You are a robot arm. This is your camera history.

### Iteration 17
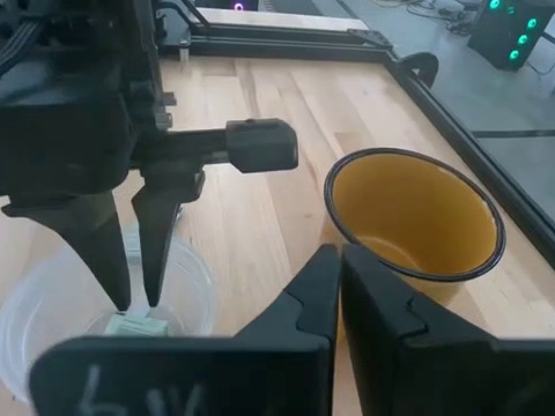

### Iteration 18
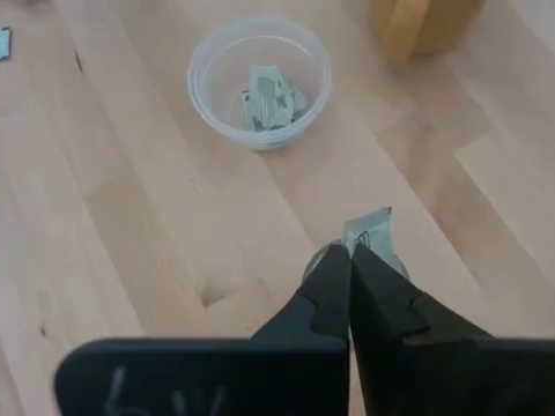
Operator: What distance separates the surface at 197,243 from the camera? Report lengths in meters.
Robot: 0.292m
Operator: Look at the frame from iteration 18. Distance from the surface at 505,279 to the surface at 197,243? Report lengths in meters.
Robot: 0.235m
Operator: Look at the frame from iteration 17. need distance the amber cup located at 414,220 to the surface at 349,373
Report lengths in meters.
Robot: 0.122m
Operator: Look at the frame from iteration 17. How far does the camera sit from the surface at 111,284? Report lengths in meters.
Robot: 0.201m
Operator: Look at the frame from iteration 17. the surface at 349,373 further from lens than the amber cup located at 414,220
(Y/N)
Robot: N
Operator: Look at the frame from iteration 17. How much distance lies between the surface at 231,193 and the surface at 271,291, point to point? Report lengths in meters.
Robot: 0.109m
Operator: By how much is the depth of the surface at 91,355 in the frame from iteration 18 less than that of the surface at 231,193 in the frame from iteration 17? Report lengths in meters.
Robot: 0.314m
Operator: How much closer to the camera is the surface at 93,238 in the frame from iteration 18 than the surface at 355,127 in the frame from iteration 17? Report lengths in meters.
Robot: 0.159m
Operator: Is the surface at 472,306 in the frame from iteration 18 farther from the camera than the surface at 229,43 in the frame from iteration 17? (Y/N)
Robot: N
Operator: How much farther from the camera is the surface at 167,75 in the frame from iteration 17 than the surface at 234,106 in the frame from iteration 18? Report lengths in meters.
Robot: 0.165m
